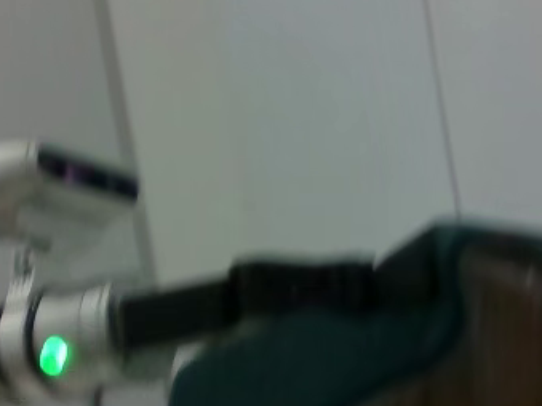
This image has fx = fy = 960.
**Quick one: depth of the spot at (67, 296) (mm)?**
roughly 459 mm

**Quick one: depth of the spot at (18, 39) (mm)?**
roughly 1327 mm

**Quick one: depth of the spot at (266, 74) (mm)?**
roughly 982 mm

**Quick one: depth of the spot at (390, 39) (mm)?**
roughly 789 mm

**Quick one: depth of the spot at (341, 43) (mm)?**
roughly 854 mm

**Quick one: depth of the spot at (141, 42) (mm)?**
roughly 1272 mm

